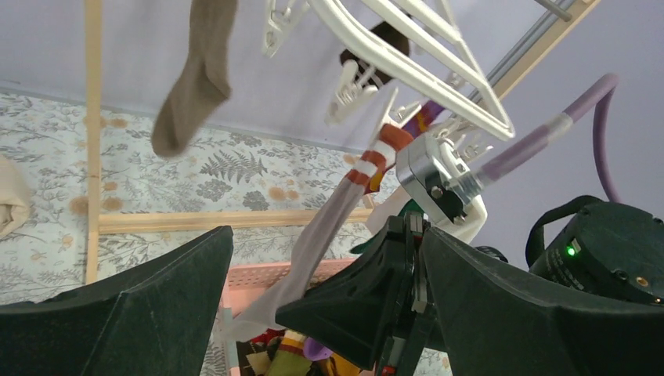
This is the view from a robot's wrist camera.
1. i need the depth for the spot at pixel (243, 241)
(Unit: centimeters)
approx. 65.3cm
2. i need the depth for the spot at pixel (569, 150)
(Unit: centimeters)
approx. 78.0cm
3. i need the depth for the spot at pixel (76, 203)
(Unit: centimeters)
approx. 55.0cm
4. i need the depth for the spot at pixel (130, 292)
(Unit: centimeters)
approx. 7.7cm
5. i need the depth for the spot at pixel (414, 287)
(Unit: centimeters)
approx. 18.2cm
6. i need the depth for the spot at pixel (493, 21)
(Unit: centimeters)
approx. 81.0cm
